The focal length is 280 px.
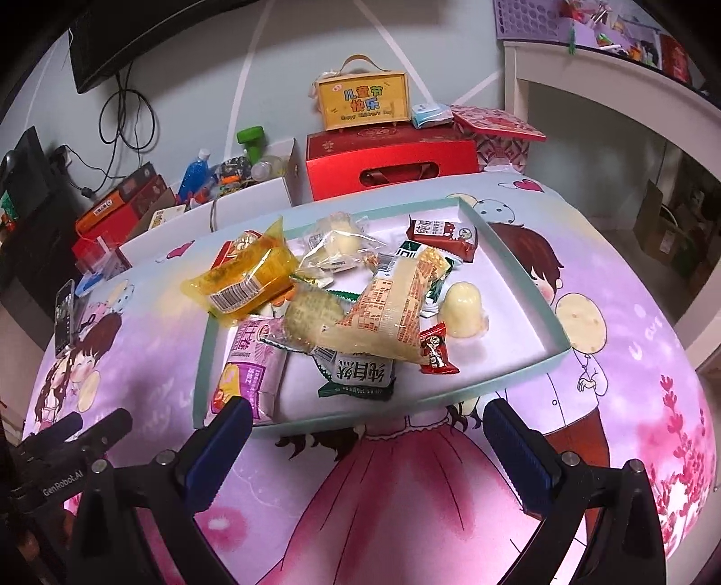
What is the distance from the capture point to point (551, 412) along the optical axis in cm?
16.0

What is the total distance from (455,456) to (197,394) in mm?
203

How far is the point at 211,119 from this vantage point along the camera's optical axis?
507 mm

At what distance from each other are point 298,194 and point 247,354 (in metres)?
0.434

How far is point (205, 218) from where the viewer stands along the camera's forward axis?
0.424 meters

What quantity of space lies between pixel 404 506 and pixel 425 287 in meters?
0.146

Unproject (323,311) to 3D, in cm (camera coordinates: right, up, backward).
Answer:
(-3.2, 0.5, -21.5)

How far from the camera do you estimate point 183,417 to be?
8.07 inches

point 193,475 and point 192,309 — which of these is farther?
point 192,309

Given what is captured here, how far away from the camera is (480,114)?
1.564ft

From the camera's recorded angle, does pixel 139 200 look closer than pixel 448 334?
No

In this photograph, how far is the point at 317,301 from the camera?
0.216 meters

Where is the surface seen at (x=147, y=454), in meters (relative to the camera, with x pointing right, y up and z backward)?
(-0.209, -0.132, -0.181)

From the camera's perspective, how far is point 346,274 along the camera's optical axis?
0.282m

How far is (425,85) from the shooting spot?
0.526m

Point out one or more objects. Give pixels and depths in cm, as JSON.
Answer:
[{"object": "teal tray", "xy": [514, 266], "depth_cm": 22.8}]

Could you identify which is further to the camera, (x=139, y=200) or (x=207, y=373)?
(x=139, y=200)

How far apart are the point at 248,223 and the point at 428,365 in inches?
14.40
